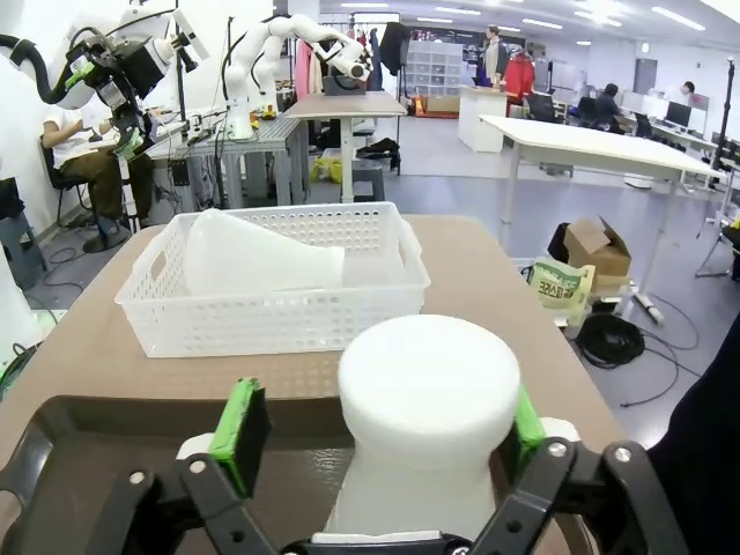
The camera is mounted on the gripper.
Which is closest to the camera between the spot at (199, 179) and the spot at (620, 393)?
the spot at (620, 393)
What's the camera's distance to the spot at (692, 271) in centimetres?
225cm
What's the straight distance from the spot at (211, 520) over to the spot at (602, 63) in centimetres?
715cm
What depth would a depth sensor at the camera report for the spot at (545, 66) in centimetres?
529cm
